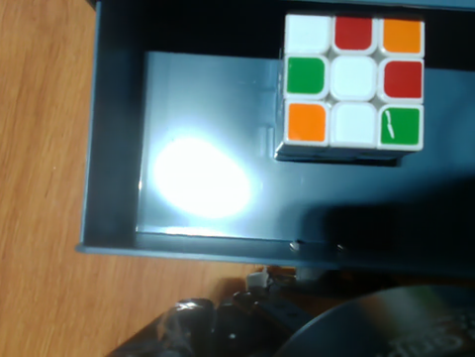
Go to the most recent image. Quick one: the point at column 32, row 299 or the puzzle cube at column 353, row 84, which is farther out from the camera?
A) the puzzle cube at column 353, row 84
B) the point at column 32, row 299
B) the point at column 32, row 299
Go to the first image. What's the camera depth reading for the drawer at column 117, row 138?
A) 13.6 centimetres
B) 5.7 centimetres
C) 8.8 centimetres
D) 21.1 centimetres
D) 21.1 centimetres
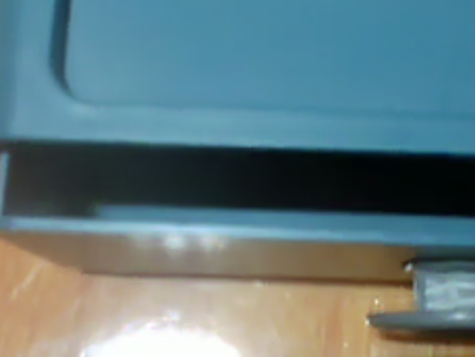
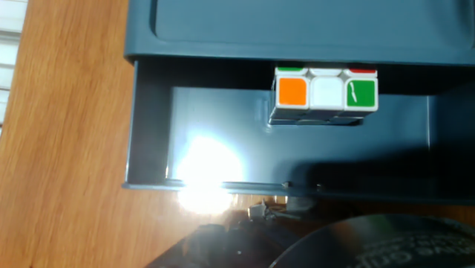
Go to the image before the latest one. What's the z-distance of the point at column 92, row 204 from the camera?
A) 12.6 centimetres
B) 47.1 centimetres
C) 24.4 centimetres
C) 24.4 centimetres
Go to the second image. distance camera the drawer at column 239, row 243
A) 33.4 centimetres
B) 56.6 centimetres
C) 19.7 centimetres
C) 19.7 centimetres
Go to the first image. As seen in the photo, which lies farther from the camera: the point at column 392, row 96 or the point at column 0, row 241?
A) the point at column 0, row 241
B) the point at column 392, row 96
A) the point at column 0, row 241
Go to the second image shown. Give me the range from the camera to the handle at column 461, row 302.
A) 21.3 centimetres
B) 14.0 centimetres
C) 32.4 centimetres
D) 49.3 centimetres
A) 21.3 centimetres
